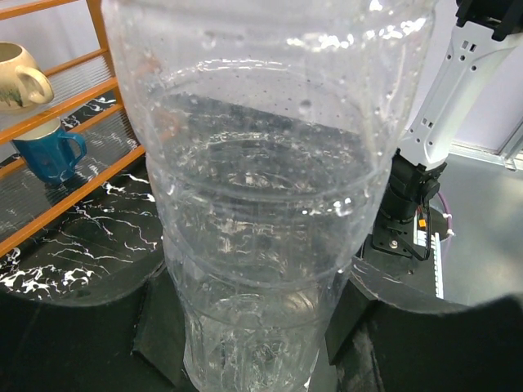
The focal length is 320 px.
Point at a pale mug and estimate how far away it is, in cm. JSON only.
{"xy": [26, 89], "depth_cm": 47.2}
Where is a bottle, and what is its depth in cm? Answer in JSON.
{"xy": [267, 106], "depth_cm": 6.9}
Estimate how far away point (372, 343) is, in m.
0.071
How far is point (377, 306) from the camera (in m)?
0.069
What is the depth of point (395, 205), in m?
0.564
